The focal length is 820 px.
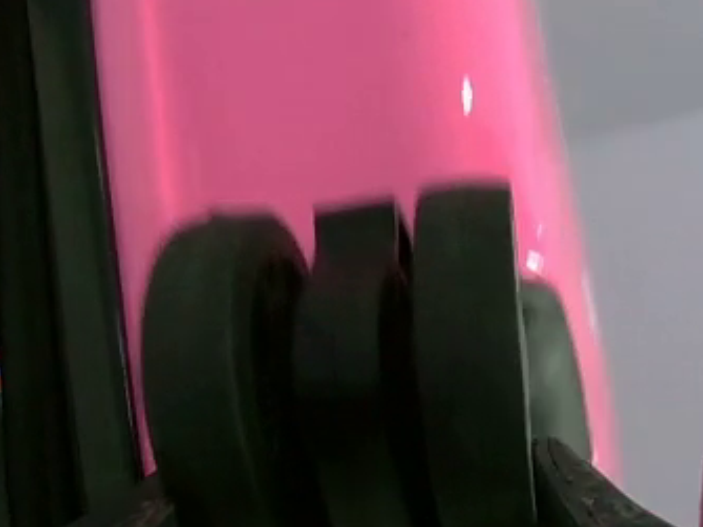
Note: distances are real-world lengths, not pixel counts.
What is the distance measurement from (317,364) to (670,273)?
83.1 centimetres

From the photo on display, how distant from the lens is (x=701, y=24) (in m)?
0.791

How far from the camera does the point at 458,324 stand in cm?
11.8

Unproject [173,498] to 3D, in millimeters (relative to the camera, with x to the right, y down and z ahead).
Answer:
(-25, 34, 116)

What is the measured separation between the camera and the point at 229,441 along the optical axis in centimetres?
11.7

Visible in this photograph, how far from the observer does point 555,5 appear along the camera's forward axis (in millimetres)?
771

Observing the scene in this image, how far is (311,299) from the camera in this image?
12.8cm

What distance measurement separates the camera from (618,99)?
88.4 cm

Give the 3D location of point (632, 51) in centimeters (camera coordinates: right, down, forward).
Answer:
(27.9, -20.8, 82.2)

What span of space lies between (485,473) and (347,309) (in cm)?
3.2

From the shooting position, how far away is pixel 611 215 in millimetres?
931

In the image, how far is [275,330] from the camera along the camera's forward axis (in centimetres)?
13.2

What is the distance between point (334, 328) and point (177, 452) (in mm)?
29

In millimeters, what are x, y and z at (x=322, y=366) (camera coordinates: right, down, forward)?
(-4, 15, 122)

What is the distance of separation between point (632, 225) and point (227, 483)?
2.855 ft

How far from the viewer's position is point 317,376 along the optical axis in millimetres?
122

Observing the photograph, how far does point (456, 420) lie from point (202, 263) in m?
0.045
